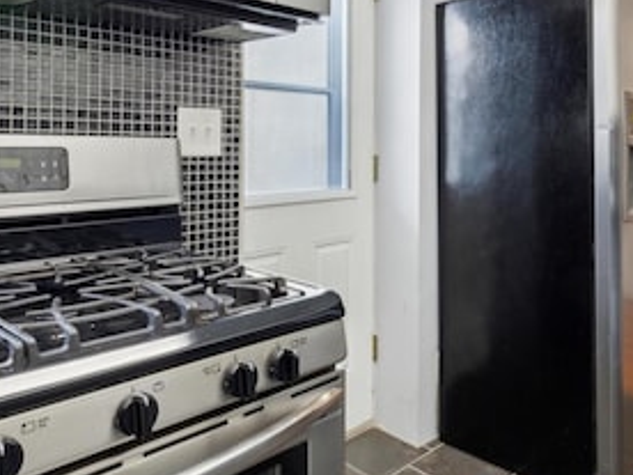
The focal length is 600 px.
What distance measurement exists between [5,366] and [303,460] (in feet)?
1.75

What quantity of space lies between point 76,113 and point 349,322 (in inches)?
58.8

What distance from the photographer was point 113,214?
1.43m

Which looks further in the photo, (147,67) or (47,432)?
(147,67)

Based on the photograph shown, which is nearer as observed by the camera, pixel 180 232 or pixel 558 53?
pixel 180 232

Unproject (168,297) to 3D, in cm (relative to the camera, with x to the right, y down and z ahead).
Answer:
(-25, 9, 106)

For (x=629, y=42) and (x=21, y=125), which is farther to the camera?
(x=629, y=42)

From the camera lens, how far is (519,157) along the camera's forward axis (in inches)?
84.1

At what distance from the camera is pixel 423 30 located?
7.67 feet

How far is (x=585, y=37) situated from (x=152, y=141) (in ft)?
4.62

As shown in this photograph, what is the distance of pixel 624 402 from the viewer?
201 centimetres

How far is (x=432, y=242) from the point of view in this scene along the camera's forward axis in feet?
8.14

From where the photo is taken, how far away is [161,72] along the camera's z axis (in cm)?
150

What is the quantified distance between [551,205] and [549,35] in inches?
23.2

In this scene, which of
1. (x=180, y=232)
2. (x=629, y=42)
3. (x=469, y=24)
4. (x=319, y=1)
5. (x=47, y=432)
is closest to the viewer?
(x=47, y=432)

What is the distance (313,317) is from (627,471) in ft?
5.11

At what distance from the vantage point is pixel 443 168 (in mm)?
2441

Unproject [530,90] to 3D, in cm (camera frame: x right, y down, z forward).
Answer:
(77, -53, 206)

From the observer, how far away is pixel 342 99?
7.88ft

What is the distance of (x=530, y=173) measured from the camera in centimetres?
211

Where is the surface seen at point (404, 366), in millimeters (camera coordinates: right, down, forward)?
(366, 498, 2538)

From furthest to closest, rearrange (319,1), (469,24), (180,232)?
(469,24), (180,232), (319,1)

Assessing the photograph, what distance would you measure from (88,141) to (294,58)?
3.57 feet
